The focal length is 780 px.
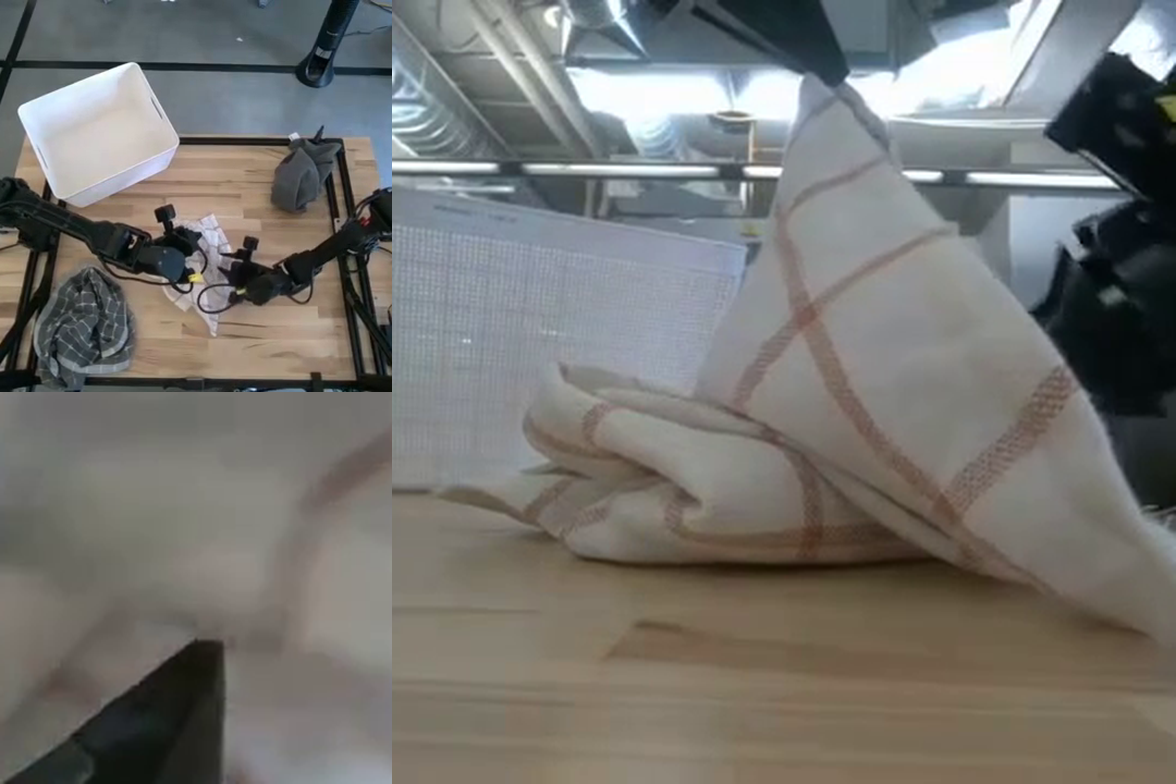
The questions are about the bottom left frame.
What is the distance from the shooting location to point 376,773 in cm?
16.4

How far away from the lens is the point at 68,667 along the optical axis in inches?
6.35

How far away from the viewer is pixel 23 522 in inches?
6.90

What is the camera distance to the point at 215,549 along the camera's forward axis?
18.7 centimetres

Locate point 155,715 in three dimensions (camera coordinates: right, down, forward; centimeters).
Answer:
(-0.4, 1.3, 8.2)

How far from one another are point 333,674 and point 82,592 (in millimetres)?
58

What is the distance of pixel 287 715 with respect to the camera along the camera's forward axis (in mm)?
164

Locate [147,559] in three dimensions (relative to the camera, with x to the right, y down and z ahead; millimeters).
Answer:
(-10, -7, 180)

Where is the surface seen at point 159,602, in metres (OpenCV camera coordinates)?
(-0.007, 0.003, 0.175)

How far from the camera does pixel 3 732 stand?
0.149 metres

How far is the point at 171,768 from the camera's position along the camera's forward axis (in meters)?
0.075

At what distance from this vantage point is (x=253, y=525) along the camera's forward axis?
196 mm

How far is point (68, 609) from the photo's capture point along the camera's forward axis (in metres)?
0.169
